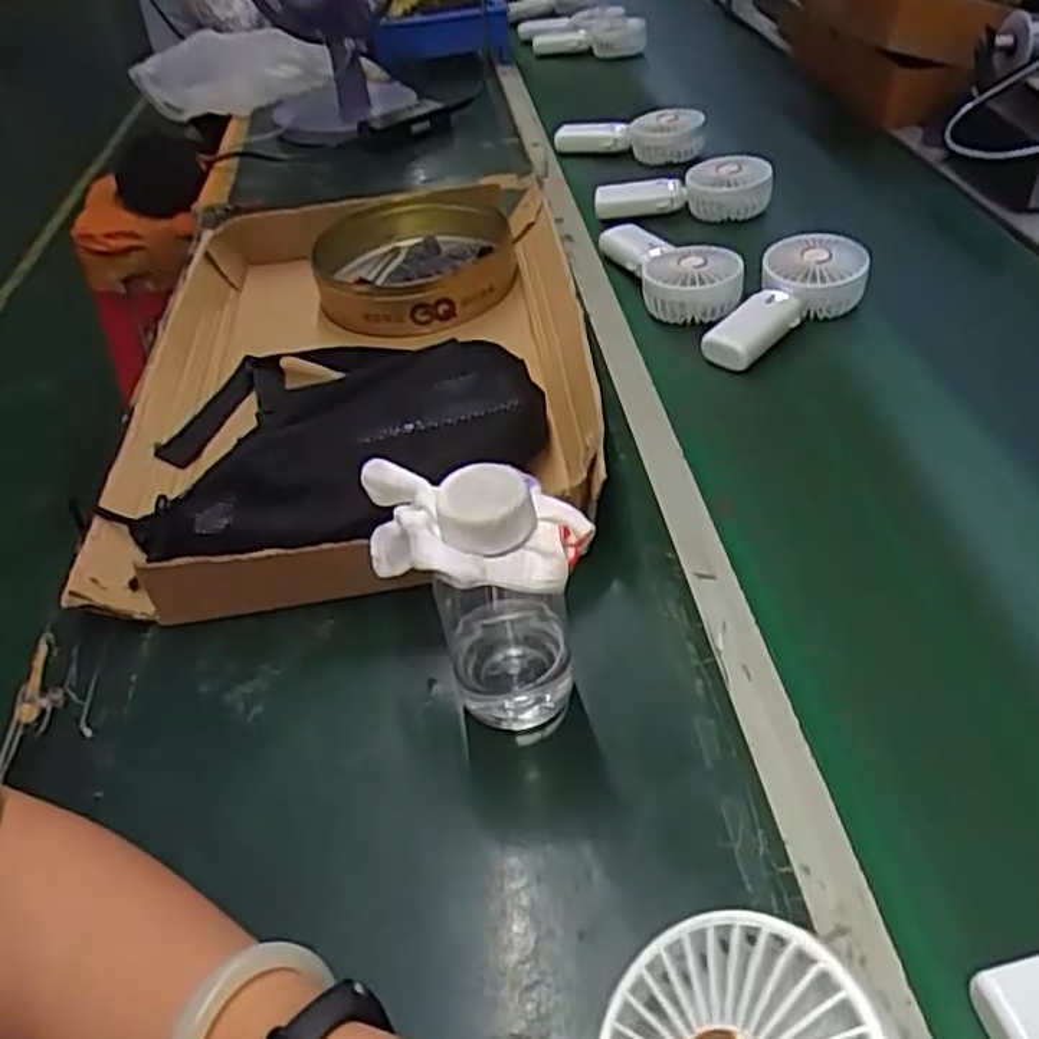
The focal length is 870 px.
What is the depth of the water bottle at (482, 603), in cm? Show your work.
Edges: (498, 463), (498, 730)
Physical span ≈ 13.8 cm
Apparent span = 730 - 463 = 267 px
Distance from the camera = focal length · physical span / apparent span = 870 · 13.8 / 267 = 45.0 cm
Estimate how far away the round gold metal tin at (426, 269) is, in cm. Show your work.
Edges: (311, 265), (517, 265)
Physical span ≈ 19.9 cm
Apparent span = 517 - 311 = 206 px
Distance from the camera = focal length · physical span / apparent span = 870 · 19.9 / 206 = 84.0 cm
